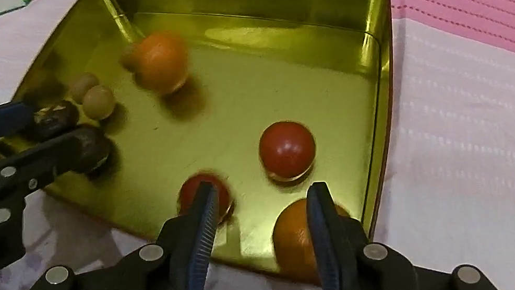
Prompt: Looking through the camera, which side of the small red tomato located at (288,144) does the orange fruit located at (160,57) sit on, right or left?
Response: left

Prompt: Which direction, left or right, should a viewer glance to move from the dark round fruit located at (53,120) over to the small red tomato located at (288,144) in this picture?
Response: right

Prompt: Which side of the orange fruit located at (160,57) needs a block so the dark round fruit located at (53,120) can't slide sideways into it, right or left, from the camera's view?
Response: left

